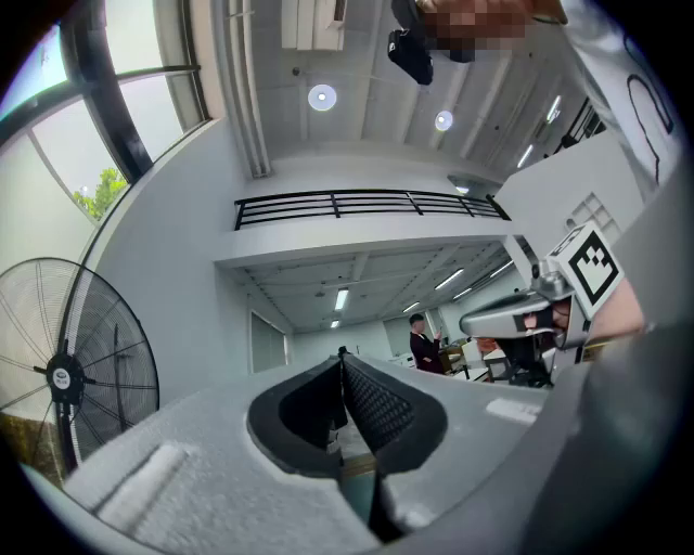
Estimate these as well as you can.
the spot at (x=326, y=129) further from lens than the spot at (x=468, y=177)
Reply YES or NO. NO.
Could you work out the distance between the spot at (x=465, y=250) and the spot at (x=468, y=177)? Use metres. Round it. 2.9 m.
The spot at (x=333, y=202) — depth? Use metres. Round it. 2.5 m.
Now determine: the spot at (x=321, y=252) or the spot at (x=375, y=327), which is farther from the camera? The spot at (x=375, y=327).
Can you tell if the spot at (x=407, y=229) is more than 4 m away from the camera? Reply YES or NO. NO.
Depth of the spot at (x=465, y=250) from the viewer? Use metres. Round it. 3.4 m.
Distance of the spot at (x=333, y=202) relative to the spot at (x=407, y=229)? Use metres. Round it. 1.2 m.
